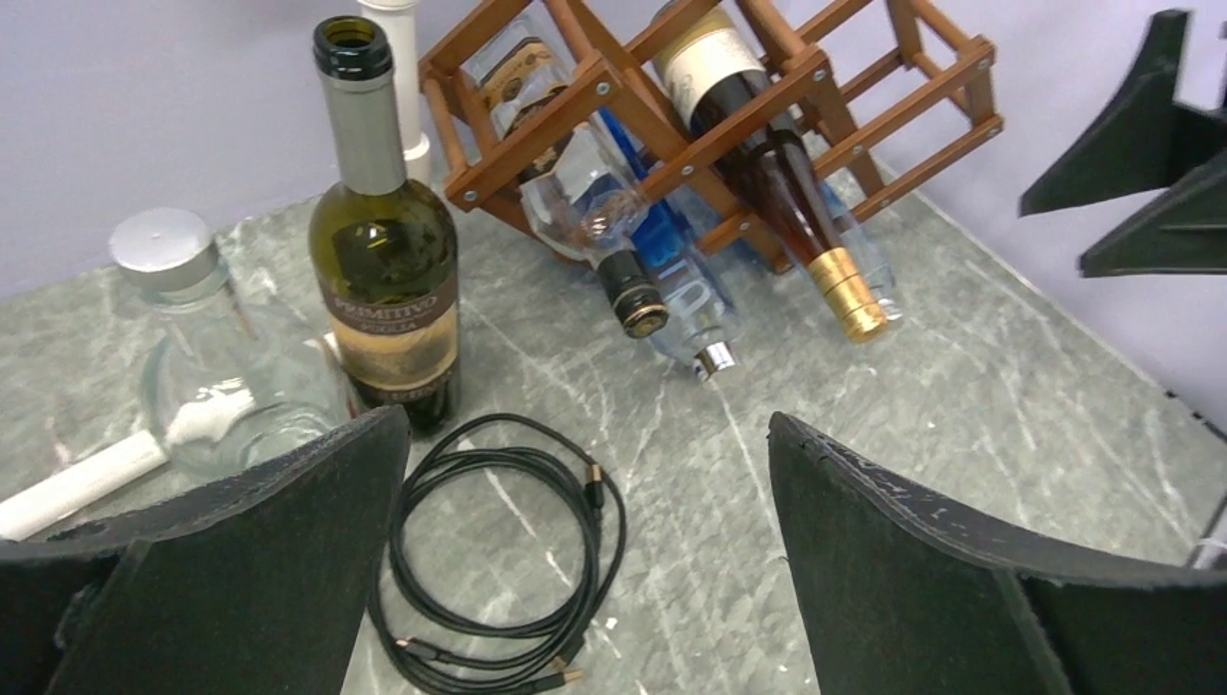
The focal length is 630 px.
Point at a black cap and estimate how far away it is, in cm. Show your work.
Position in the image: (350, 42)
Endpoints: (314, 48), (389, 48)
Size in pixels = 389 - 314 = 75 px
Physical size ≈ 2.7 cm
Distance = focal length * physical size / size in pixels = 630 * 2.7 / 75 = 22.7 cm
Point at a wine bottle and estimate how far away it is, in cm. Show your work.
Position in the image: (381, 220)
Endpoints: (309, 227), (452, 223)
Size in pixels = sqrt((452 - 309)^2 + (227 - 223)^2) = 143 px
Physical size ≈ 6.8 cm
Distance = focal length * physical size / size in pixels = 630 * 6.8 / 143 = 30.0 cm
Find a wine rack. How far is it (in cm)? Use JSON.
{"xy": [611, 83], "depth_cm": 35.6}
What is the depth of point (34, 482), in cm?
39.4
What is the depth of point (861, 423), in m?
0.54
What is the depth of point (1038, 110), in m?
0.65
